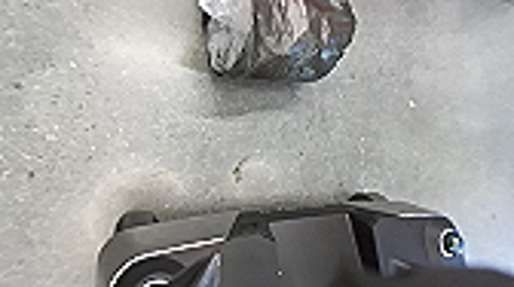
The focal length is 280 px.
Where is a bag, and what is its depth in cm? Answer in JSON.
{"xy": [283, 38], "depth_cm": 55.4}
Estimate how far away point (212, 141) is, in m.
0.688
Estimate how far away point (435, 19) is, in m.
1.112
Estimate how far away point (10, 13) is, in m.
0.552
